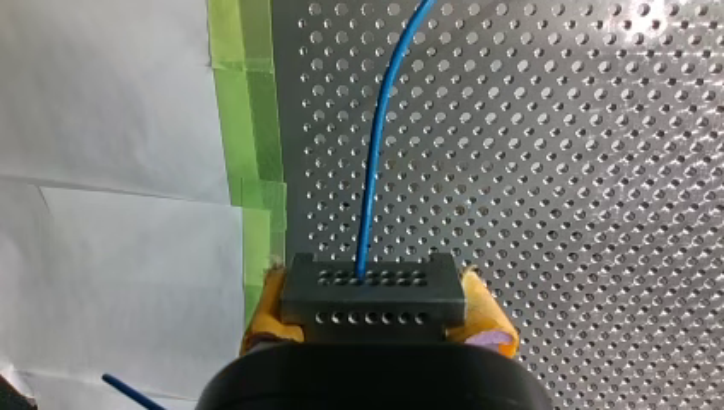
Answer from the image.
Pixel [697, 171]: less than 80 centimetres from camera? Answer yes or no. yes
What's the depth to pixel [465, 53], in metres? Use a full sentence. Along the camera's viewing axis, pixel [465, 53] is 0.395 metres out.
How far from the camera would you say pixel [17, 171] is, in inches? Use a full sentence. Pixel [17, 171] lies at roughly 18.9 inches from the camera.
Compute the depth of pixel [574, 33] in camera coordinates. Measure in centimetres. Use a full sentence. The camera sees pixel [574, 33] at a depth of 38.3 centimetres.
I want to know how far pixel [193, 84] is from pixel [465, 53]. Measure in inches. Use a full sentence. Pixel [465, 53] lies at a distance from pixel [193, 84] of about 8.7 inches.
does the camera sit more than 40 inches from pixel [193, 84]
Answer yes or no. no
